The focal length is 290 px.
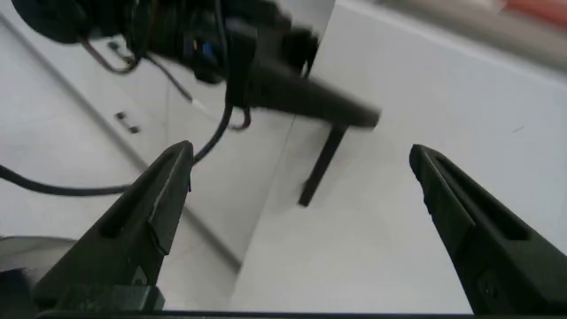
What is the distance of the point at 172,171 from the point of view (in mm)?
100

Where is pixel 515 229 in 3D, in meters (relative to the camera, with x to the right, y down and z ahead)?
(0.062, 0.019, 0.077)

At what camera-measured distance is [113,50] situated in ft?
2.646

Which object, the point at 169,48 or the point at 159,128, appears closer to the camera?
the point at 169,48

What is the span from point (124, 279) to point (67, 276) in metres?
0.011

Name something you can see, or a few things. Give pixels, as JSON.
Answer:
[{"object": "black handle", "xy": [320, 168]}]

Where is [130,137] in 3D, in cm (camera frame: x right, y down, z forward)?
(-50.5, -6.7, 96.1)

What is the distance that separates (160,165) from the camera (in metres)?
0.100

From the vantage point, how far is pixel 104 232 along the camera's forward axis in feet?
0.247

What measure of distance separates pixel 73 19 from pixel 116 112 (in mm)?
851

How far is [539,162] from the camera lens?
11.29 inches

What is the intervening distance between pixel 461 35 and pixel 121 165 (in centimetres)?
103.5

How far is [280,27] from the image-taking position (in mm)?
229

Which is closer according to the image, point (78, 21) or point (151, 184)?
point (151, 184)

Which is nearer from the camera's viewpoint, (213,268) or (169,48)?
(169,48)

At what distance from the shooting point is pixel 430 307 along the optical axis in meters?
0.426

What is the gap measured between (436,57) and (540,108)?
107 millimetres

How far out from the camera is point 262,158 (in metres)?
0.546
